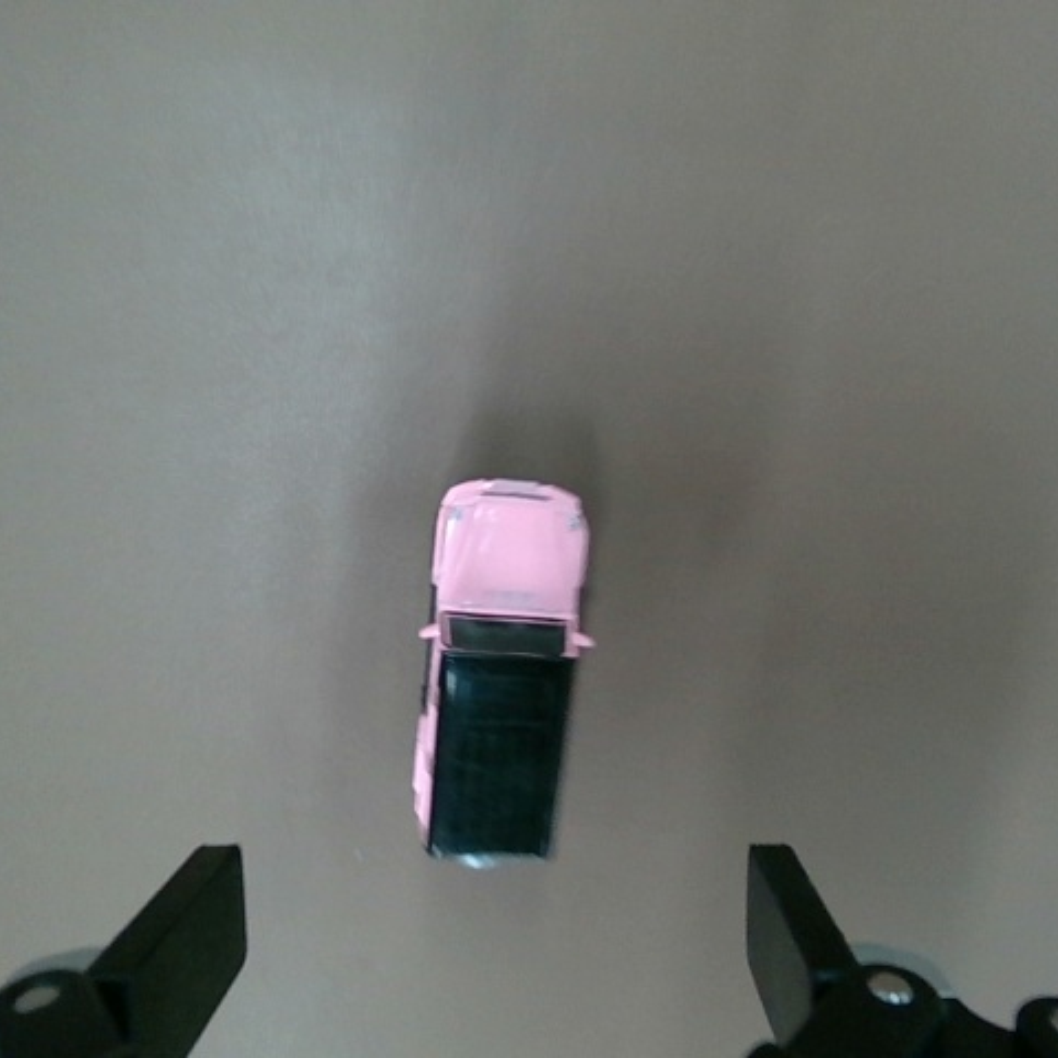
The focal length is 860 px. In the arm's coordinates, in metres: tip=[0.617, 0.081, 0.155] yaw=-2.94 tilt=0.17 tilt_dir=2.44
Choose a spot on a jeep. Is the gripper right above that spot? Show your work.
Jeep: pixel (499, 693)
Where the gripper would land: (482, 666)
Gap right in the picture: about 0.004 m
Gap up in the picture: about -0.009 m
Picture right, in the arm's axes = (cos(yaw), sin(yaw)) = (cos(-2.94), sin(-2.94)) = (-0.980, -0.200)
Picture up, in the arm's axes = (-sin(yaw), cos(yaw)) = (0.200, -0.980)
Move = gap right * picture right + gap up * picture up = 0.004 * (-0.980, -0.200) + (-0.009) * (0.200, -0.980) = (-0.006, 0.008) m
Target = tip + move = (0.617, 0.081) + (-0.006, 0.008) = (0.611, 0.089) m
Length of the move = sqrt((-0.006)^2 + 0.008^2) = 0.010 m
Lined up (within 0.02 m)? 0.010 < 0.02, so yes
